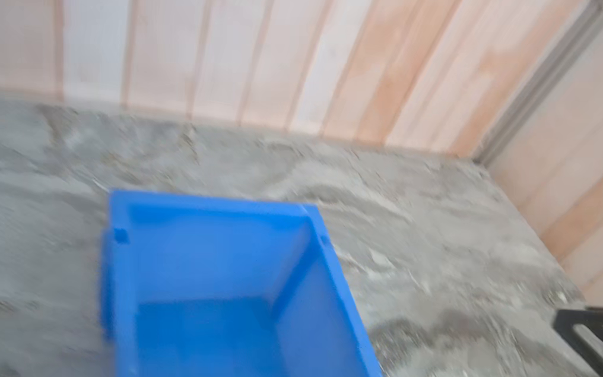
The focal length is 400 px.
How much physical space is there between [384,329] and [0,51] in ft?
1.501

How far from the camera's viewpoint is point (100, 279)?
1.148 feet

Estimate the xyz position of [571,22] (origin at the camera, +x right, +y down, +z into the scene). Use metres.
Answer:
(0.479, -0.274, 0.677)

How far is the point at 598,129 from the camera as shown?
2.129ft

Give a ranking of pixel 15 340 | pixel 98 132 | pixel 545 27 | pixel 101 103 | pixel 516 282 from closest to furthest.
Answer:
pixel 15 340, pixel 98 132, pixel 101 103, pixel 516 282, pixel 545 27

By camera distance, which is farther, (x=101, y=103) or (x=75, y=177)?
(x=101, y=103)

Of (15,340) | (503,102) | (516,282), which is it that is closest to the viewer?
(15,340)

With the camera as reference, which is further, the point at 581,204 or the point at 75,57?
the point at 581,204

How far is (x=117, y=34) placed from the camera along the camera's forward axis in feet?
1.549

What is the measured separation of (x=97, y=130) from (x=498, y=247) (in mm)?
566

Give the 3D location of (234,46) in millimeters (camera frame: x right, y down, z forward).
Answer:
(-77, -158, 523)

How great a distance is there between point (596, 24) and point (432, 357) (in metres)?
0.612

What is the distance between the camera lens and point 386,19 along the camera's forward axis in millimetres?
567

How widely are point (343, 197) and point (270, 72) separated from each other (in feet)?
0.604

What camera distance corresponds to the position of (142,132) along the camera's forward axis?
496 millimetres

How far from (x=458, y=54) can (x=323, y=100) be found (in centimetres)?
23.8

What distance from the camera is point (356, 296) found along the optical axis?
1.403 feet

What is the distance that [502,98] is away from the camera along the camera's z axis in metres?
0.749

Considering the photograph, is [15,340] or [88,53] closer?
[15,340]

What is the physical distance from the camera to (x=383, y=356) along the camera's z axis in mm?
383

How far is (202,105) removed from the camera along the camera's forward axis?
55.9 centimetres

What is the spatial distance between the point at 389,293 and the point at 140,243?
27.4 cm

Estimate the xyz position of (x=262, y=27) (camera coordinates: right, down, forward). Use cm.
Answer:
(-4.2, -18.0, 52.1)
